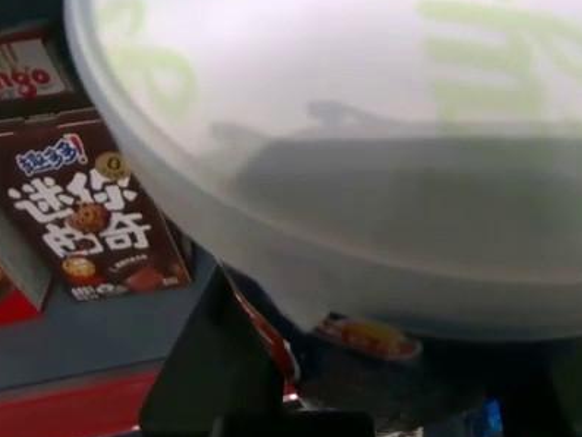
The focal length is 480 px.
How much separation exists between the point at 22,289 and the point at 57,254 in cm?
4.3

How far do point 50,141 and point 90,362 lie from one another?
0.15 m

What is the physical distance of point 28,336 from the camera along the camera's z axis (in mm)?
367

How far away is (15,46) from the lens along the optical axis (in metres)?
0.41

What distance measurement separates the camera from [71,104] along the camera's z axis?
292mm

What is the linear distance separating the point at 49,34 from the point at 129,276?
0.22 meters

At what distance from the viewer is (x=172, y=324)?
353mm

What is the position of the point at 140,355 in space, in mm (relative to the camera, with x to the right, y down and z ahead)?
(-101, 93, 341)

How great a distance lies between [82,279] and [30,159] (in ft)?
0.35

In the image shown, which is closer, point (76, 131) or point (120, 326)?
point (76, 131)

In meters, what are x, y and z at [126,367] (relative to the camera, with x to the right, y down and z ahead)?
(-0.108, 0.100, 0.339)

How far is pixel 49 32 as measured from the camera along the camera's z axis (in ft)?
1.38

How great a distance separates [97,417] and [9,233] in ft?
0.45

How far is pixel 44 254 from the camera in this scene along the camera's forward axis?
344 mm

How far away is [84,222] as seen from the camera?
0.32 metres

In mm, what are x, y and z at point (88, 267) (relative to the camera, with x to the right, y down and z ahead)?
(-139, 34, 353)

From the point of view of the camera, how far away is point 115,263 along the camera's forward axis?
351 millimetres

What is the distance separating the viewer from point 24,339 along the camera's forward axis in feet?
1.20

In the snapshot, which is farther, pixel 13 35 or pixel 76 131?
pixel 13 35

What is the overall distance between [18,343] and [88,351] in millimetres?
55
